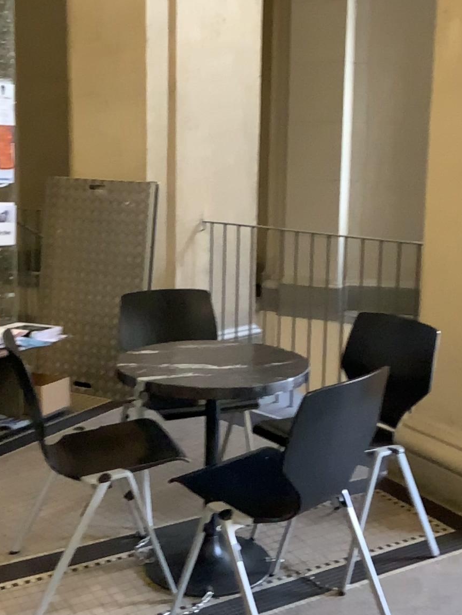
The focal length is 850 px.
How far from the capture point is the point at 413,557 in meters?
3.06

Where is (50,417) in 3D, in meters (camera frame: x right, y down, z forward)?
(-0.92, 0.56, 4.41)

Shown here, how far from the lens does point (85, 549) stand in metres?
3.02

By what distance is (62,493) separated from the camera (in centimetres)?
358

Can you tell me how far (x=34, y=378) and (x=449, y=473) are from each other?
221 cm

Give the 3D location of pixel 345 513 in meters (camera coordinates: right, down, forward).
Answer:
(0.35, 0.63, 2.62)

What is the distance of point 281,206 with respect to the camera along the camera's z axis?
16.1 ft

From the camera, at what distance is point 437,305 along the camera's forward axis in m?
3.55

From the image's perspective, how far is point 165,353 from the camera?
3.09m

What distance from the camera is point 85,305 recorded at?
493 centimetres

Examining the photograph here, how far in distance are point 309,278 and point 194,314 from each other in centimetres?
112

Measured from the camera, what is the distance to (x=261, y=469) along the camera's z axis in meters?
2.55

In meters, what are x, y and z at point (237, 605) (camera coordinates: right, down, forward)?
(0.02, 0.92, 2.67)

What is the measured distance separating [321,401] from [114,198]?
9.35 feet

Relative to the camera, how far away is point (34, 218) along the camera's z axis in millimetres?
4890
